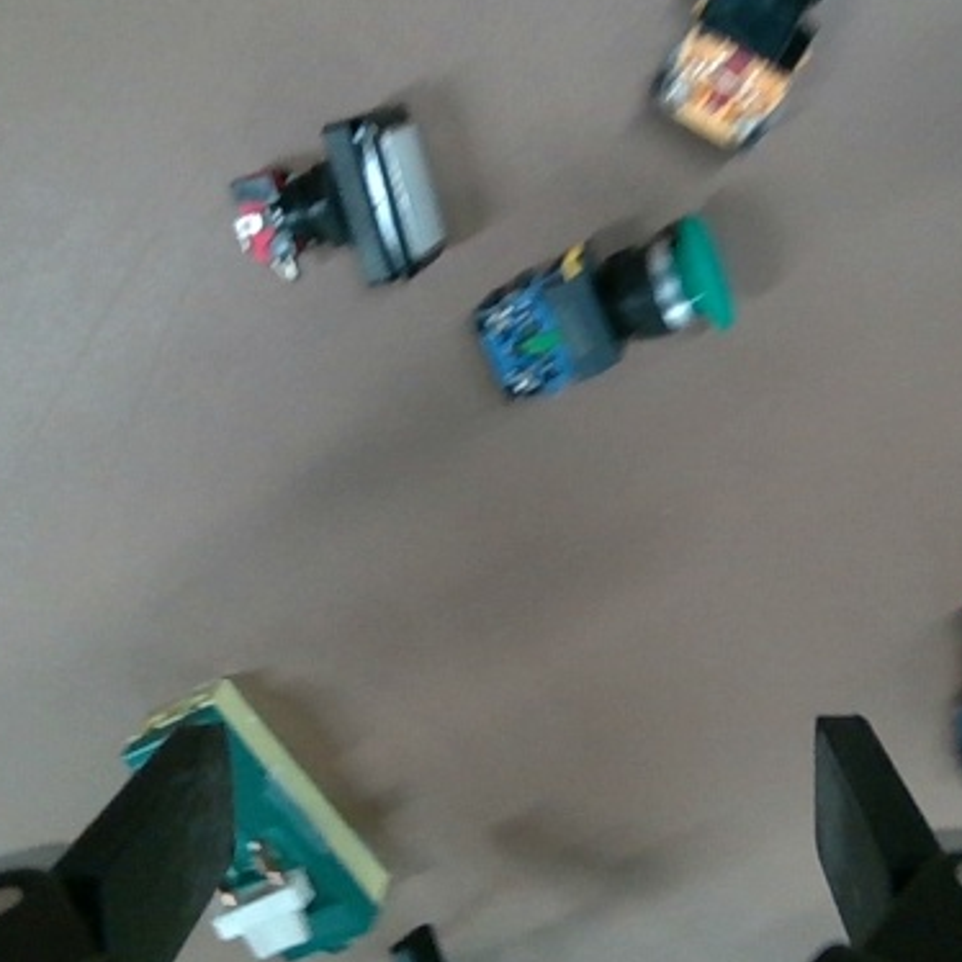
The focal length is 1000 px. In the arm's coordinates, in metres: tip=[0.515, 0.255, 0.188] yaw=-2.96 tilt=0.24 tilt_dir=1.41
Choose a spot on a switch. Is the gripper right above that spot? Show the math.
Switch: pixel (261, 824)
Spot straight below the gripper: (593, 387)
Gap right in the image ≈ -0.130 m
Gap up in the image ≈ -0.182 m
Image right, in the arm's axes = (cos(yaw), sin(yaw)) = (cos(-2.96), sin(-2.96)) = (-0.984, -0.181)
Image up, in the arm's axes = (-sin(yaw), cos(yaw)) = (0.181, -0.984)
Move = gap right × image right + gap up × image up = -0.130 × (-0.984, -0.181) + (-0.182) × (0.181, -0.984) = (0.095, 0.203) m
Target = tip + move = (0.515, 0.255) + (0.095, 0.203) = (0.610, 0.458) m
Distance to move = √(0.095² + 0.203²) = 0.224 m
Lined up (within 0.02 m)? 0.224 ≥ 0.02, so no
